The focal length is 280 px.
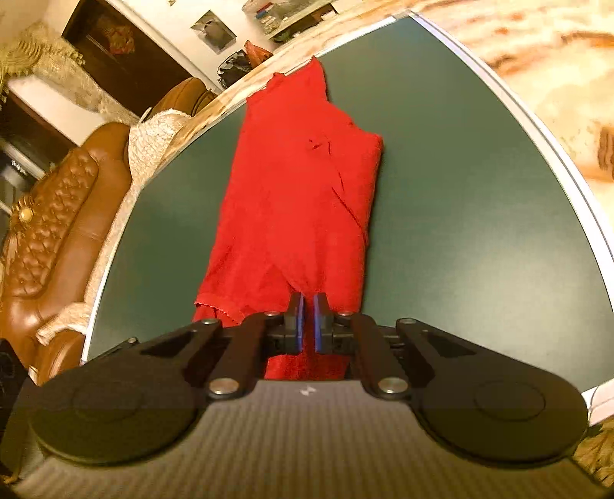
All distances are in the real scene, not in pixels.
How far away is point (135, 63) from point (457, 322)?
3153 mm

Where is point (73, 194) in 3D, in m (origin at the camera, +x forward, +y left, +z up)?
(1.366, 1.494, 0.275)

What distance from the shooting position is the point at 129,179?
1.571m

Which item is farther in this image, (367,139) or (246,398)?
(367,139)

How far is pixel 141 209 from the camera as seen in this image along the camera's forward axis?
2.277 ft

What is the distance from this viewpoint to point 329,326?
101 millimetres

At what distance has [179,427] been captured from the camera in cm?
4.1

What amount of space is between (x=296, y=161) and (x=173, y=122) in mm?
1427

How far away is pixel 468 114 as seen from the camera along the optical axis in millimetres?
227

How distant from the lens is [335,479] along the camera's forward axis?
0.033 meters

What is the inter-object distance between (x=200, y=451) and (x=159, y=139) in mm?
1708

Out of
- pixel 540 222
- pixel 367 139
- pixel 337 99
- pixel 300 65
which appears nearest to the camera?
pixel 540 222

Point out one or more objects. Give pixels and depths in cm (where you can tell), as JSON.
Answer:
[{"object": "red garment", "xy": [299, 200], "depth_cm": 24.9}, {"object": "table", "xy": [480, 215], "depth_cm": 18.2}, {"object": "brown leather sofa", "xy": [50, 230]}]

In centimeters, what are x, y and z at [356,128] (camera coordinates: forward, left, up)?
(26.6, -4.6, 10.7)

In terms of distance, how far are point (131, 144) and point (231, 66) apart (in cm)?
104.1

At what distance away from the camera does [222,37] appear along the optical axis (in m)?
1.857

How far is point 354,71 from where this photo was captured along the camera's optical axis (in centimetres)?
38.0

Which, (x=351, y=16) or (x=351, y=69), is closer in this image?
(x=351, y=69)
